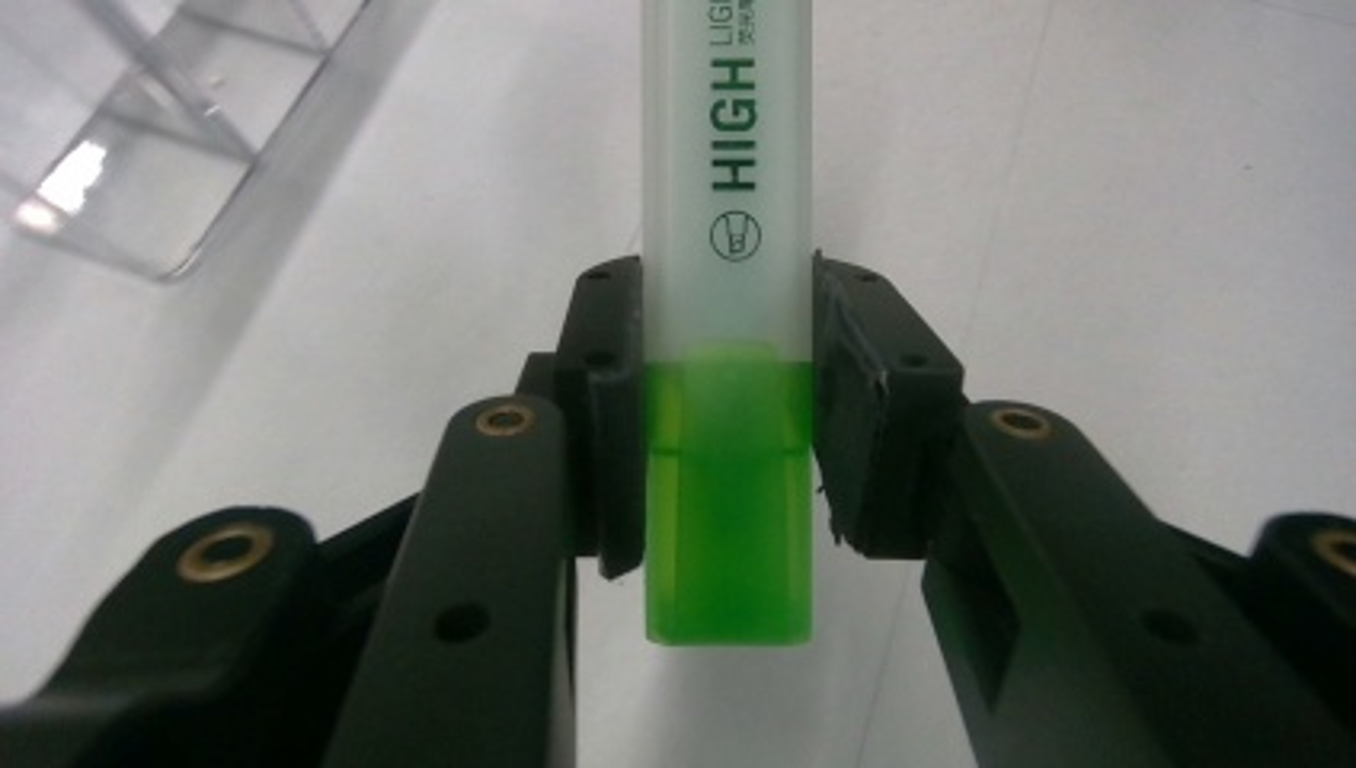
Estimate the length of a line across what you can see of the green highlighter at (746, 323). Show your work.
True size ~ 2.2 cm
Endpoints: (644, 323), (810, 323)
Size in pixels = 810 - 644 = 166 px
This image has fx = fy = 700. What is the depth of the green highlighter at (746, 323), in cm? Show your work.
Distance = focal length * true size / size in pixels = 700 * 2.2 / 166 = 9.3 cm
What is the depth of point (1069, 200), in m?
0.193
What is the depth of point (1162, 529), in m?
0.063
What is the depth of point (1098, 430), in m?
0.170
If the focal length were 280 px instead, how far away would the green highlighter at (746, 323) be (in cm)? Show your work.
Distance = focal length * true size / size in pixels = 280 * 2.2 / 166 = 3.7 cm
